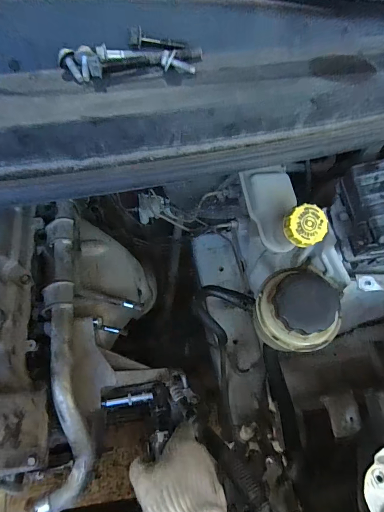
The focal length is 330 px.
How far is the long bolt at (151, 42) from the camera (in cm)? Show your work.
Opposite edges: (128, 41), (186, 43)
Physical size ≈ 4.6 cm
Apparent size = sqrt((186 - 128)^2 + (43 - 41)^2) = 58 px
Depth = focal length * physical size / apparent size = 330 * 4.6 / 58 = 26.2 cm
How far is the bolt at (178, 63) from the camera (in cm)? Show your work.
Opposite edges: (160, 64), (195, 67)
Physical size ≈ 2.7 cm
Apparent size = sqrt((195 - 160)^2 + (67 - 64)^2) = 35 px
Depth = focal length * physical size / apparent size = 330 * 2.7 / 35 = 25.5 cm
